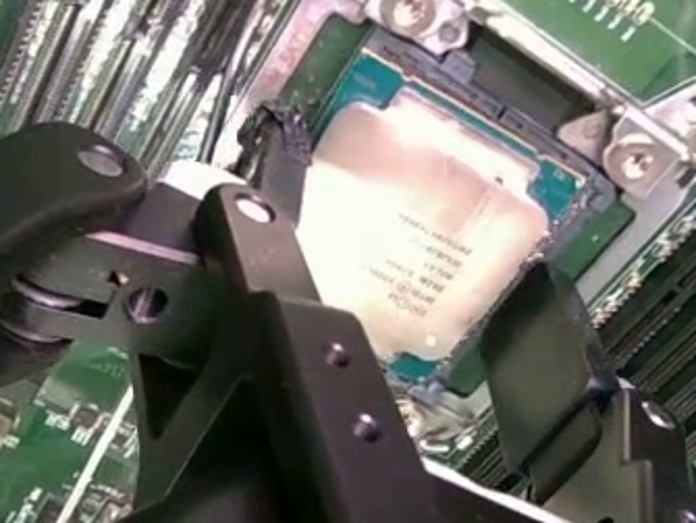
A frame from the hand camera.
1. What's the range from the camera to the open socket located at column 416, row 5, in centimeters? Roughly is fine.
The open socket located at column 416, row 5 sits about 13 centimeters away.
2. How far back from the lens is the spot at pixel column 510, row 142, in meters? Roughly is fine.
Roughly 0.14 meters.
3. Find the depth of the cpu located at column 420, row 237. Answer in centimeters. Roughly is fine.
15 centimeters or so.
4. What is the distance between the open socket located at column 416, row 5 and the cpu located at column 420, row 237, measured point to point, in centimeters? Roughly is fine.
4 centimeters
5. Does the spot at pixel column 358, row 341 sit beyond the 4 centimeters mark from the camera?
yes
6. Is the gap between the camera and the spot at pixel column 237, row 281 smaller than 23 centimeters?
yes
